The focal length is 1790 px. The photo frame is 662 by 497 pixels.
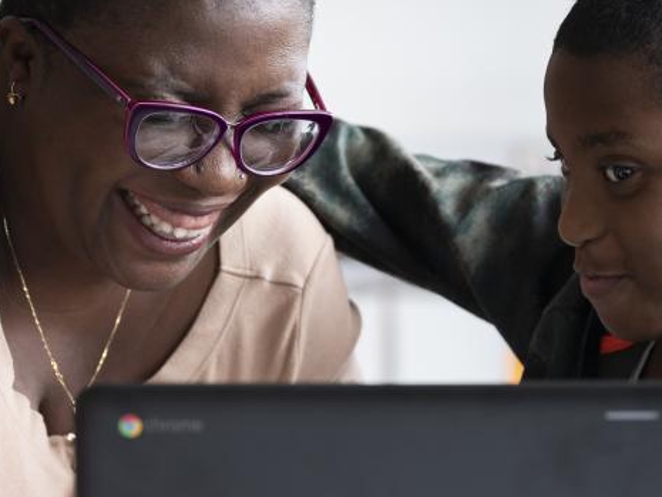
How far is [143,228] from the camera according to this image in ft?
4.57

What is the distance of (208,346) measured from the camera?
1.55m

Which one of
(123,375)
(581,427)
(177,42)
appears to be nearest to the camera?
(581,427)

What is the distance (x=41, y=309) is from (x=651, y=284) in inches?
19.9

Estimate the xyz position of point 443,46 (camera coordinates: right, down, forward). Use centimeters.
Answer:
(25, -44, 399)

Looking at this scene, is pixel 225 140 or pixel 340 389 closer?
pixel 340 389

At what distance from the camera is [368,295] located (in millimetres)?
3758

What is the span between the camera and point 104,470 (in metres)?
0.90

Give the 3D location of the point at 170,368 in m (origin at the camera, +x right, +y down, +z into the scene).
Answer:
(-0.14, 0.10, 1.53)

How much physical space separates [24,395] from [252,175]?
0.26 meters

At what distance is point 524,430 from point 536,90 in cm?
314

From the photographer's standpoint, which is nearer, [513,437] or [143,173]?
[513,437]

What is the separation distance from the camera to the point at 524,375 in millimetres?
1606

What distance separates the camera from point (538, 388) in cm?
88

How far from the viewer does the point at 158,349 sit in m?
1.56

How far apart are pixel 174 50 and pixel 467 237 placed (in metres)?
0.42

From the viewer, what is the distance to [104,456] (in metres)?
0.90

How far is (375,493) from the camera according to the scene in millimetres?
885

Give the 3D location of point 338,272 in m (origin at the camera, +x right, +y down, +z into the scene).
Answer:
(0.01, 0.02, 1.64)

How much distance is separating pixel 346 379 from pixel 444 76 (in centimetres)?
240

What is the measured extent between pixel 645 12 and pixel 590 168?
0.12 meters

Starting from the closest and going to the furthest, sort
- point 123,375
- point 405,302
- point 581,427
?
point 581,427
point 123,375
point 405,302
